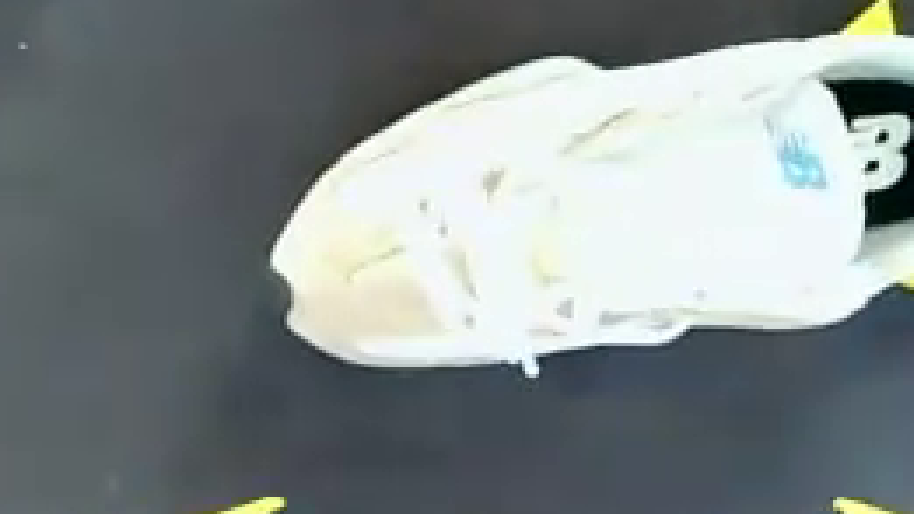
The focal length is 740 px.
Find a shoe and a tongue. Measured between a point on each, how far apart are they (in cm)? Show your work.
Shoe: pixel (562, 208), depth: about 22.6 cm
Tongue: pixel (726, 208), depth: about 22.3 cm
Difference across the image: about 5.0 cm
Depth difference = 22.6 - 22.3 = 0.3 cm
Distance = sqrt(difference across the image^2 + depth difference^2) = sqrt(5.0^2 + 0.3^2) = 5.0 cm
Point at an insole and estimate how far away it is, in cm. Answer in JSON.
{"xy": [898, 127], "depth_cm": 27.3}
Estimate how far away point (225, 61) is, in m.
0.298
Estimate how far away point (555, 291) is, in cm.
22.7
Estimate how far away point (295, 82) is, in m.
0.300
